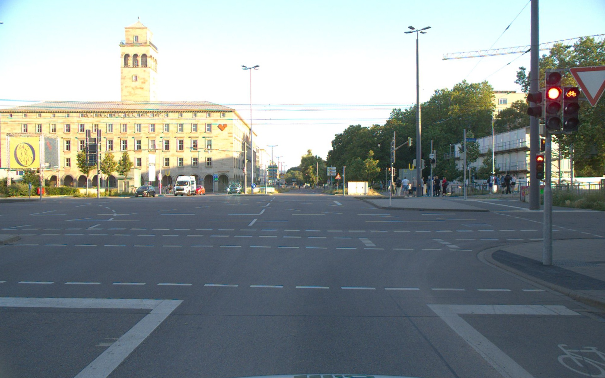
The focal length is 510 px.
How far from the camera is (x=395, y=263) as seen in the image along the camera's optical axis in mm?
10172

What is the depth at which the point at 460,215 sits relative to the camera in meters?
21.6

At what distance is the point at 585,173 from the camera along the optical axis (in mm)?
76511

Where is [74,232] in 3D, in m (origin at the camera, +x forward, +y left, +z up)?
(15.32, 7.03, -1.35)

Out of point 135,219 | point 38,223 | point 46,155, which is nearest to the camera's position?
point 38,223

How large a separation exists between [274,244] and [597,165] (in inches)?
3182

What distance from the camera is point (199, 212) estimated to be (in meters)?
24.3

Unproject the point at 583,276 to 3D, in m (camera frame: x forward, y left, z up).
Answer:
(8.64, -4.69, -1.47)

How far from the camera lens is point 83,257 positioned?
10330mm

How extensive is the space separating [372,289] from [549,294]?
2.55 m

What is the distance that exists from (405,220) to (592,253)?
337 inches

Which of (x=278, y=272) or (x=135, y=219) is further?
(x=135, y=219)

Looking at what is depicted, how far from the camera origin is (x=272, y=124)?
127 feet

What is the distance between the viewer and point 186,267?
9200 mm

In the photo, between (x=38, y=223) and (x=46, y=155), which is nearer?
(x=38, y=223)

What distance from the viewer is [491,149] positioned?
71.5m

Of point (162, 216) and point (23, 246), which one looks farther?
point (162, 216)

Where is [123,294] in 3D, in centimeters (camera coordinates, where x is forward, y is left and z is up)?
(703, 255, -144)

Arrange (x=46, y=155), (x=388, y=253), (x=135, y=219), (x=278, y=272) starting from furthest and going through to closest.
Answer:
(x=46, y=155)
(x=135, y=219)
(x=388, y=253)
(x=278, y=272)

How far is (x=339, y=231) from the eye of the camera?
1605 cm

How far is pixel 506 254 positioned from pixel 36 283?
9.26 metres

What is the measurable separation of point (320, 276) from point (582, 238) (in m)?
9.44

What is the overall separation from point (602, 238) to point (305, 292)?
11.0m
